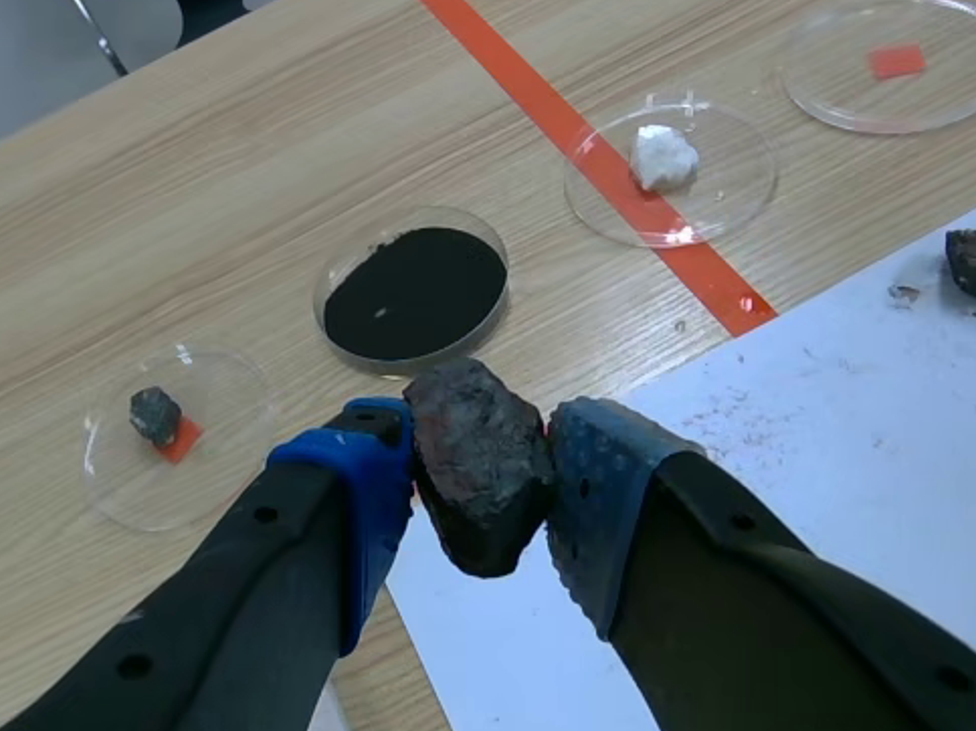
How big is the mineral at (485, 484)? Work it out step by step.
Real size: about 3.4 cm
Edge pixels: (467, 358), (499, 575)
Size in pixels = sqrt((499 - 467)^2 + (575 - 358)^2) = 219 px
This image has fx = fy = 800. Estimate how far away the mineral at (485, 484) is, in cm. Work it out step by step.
Depth = focal length * real size / size in pixels = 800 * 3.4 / 219 = 12.4 cm
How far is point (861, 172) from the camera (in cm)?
32.7
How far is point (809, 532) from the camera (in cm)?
25.7
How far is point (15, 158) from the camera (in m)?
0.487
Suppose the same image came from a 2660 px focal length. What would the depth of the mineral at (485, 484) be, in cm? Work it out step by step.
Depth = focal length * real size / size in pixels = 2660 * 3.4 / 219 = 41.3 cm
